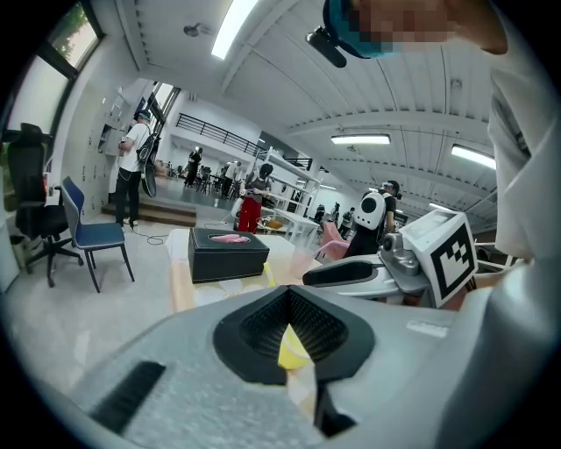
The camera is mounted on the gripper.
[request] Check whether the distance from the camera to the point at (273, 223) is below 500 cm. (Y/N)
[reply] Y
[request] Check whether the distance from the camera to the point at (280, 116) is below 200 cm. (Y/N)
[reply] N
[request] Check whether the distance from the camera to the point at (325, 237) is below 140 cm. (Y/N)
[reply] N
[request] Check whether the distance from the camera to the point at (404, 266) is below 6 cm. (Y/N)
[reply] N
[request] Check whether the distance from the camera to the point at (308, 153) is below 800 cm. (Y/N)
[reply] Y
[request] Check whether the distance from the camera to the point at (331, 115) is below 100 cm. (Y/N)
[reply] N
